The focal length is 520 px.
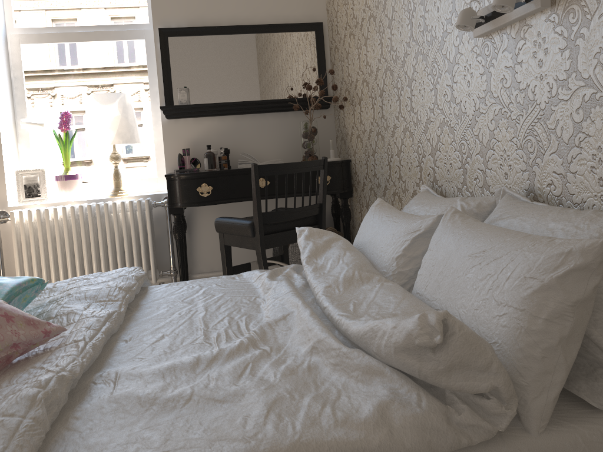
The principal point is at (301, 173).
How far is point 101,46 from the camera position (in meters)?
3.47

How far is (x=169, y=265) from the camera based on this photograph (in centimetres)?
334

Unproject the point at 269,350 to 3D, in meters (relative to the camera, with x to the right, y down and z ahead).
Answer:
(-0.07, 0.37, 1.08)

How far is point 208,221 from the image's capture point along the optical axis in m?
3.37

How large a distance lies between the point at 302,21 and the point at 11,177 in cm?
210

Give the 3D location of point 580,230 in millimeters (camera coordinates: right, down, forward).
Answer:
(531, 108, 987)

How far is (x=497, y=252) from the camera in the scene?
990mm

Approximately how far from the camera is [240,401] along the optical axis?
34.4 inches

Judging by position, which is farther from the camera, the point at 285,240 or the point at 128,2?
the point at 128,2

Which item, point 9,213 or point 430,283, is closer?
point 430,283

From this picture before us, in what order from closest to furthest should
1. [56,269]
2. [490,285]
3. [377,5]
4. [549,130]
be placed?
[490,285] → [549,130] → [377,5] → [56,269]

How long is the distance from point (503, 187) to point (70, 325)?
1.15 m

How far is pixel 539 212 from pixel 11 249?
122 inches

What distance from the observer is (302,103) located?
3.40 metres

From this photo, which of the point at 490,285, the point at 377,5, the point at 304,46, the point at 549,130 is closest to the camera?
the point at 490,285

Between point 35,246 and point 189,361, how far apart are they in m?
2.41

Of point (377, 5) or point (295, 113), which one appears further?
point (295, 113)

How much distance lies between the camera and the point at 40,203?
3.25 m

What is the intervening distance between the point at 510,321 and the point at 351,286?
1.66 feet

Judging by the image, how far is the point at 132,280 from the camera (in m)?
1.61

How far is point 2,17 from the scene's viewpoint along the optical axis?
10.9 ft

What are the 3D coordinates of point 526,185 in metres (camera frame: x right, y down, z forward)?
(0.60, 0.03, 1.40)

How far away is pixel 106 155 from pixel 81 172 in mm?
201
